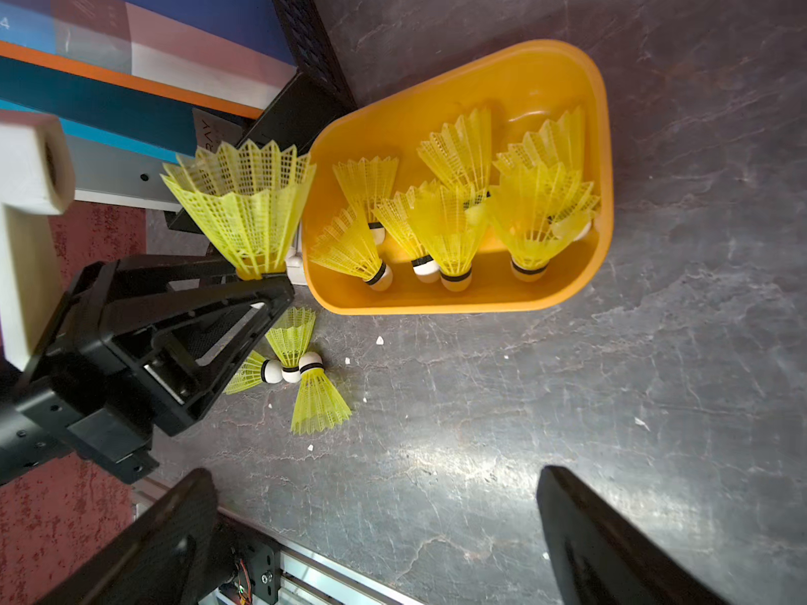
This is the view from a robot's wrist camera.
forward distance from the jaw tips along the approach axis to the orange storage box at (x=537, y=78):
0.22m
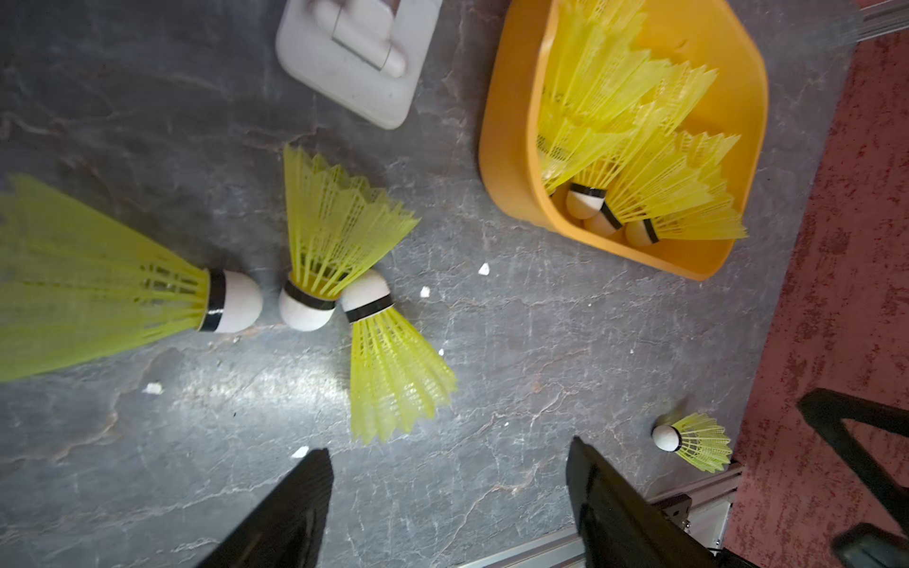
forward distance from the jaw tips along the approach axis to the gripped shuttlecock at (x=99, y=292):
0.03m
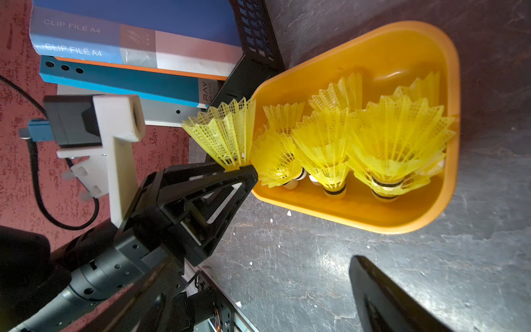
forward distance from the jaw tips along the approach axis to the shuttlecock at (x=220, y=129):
0.09m
